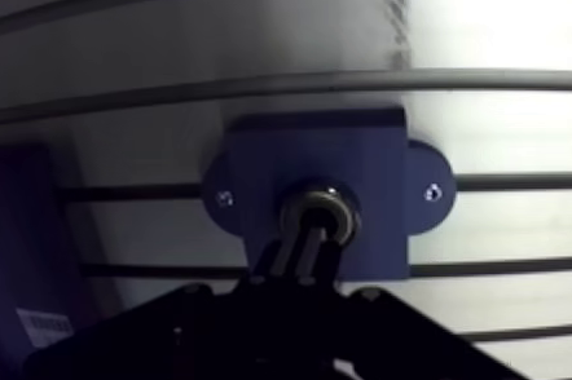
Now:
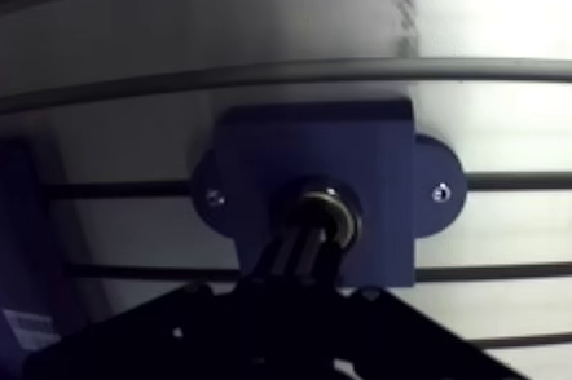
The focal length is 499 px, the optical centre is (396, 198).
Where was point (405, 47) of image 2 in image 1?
[399, 60]
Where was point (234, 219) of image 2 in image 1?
[242, 218]
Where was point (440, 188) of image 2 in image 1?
[432, 188]
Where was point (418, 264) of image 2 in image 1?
[412, 260]
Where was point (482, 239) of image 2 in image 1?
[471, 236]
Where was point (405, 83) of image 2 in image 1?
[399, 93]
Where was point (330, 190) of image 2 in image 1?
[332, 190]
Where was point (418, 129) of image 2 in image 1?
[411, 135]
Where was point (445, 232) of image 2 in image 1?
[437, 229]
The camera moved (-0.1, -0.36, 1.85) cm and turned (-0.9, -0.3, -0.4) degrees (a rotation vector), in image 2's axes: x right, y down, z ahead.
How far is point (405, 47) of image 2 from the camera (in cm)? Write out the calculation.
Match in image 1: (399, 60)
Lens distortion: too large to triangulate
Depth ≈ 18.4 cm
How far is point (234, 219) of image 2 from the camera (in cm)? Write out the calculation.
Match in image 1: (242, 218)
Lens distortion: too large to triangulate
Depth ≈ 19.1 cm
